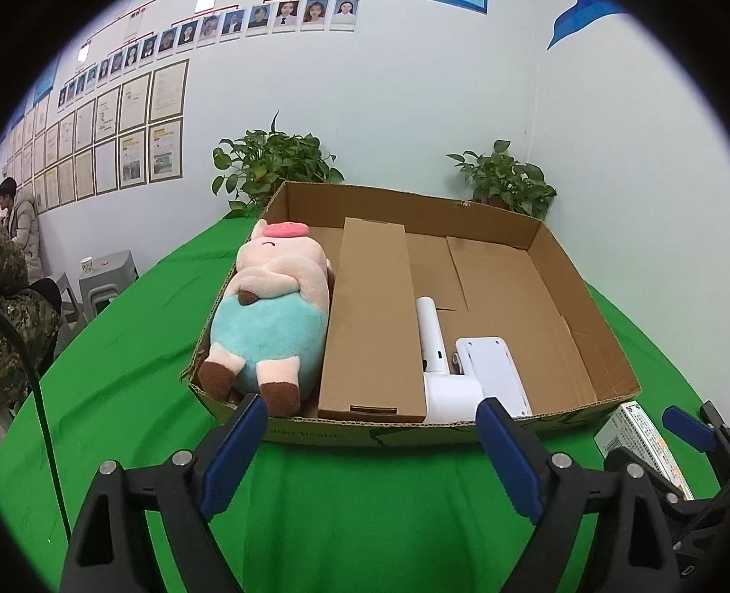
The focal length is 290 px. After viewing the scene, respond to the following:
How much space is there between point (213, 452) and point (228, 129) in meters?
1.402

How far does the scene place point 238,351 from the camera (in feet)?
0.617

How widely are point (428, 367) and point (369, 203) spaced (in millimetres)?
286

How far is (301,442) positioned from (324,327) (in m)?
0.097

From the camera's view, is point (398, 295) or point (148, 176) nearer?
point (398, 295)

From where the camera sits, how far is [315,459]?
213 mm

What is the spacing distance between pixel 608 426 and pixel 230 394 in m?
0.375

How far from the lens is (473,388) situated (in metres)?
0.225

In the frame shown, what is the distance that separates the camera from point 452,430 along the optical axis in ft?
0.638

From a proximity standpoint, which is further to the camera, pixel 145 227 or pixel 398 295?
pixel 145 227

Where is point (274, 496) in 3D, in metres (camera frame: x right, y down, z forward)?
(-0.071, 0.152, 0.178)

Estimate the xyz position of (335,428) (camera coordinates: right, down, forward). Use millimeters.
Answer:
(-21, 90, 184)

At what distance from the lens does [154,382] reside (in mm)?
250

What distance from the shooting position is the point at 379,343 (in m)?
0.231

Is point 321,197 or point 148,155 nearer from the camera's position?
point 321,197

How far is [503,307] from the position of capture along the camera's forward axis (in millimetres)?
374

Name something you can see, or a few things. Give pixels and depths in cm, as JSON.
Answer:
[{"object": "plush pig", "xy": [269, 316], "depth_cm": 20.5}, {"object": "long brown carton", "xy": [374, 320], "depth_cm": 24.8}]

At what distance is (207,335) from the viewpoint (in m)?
0.207
